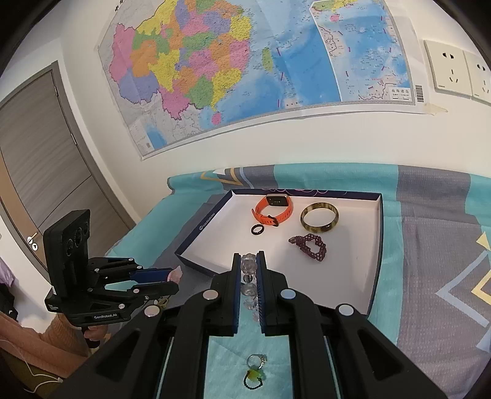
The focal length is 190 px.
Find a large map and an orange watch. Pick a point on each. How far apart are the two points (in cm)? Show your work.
Large map: pixel (190, 68), depth ≈ 32.7 cm
Orange watch: pixel (270, 200), depth ≈ 34.4 cm
Offset across the image ≈ 35.6 cm
Depth offset = 34.4 - 32.7 = 1.7 cm
Total distance = √(offset across the image² + depth offset²) = √(35.6² + 1.7²) = 35.6 cm
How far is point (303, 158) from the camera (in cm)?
35.8
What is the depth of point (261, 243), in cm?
29.0
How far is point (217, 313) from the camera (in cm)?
6.7
